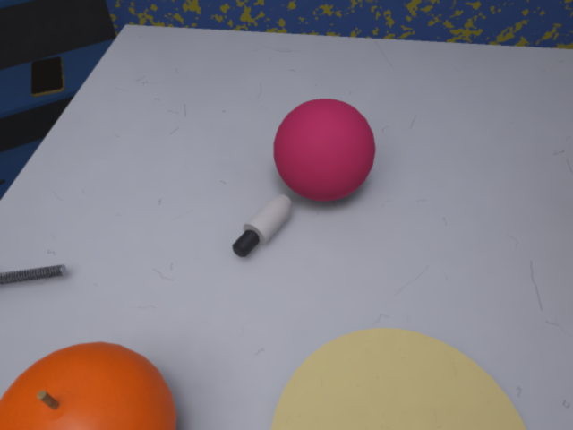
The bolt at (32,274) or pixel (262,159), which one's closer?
The bolt at (32,274).
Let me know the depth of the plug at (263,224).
24.2 centimeters.
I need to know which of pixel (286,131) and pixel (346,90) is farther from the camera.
Pixel (346,90).
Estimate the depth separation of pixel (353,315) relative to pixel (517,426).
3.7 centimeters.
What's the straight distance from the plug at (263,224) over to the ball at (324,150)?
5.0 centimeters.
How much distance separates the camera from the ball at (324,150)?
23.0 centimeters.
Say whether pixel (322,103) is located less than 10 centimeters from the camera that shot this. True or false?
False.
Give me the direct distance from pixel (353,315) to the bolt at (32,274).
16.1 centimeters.
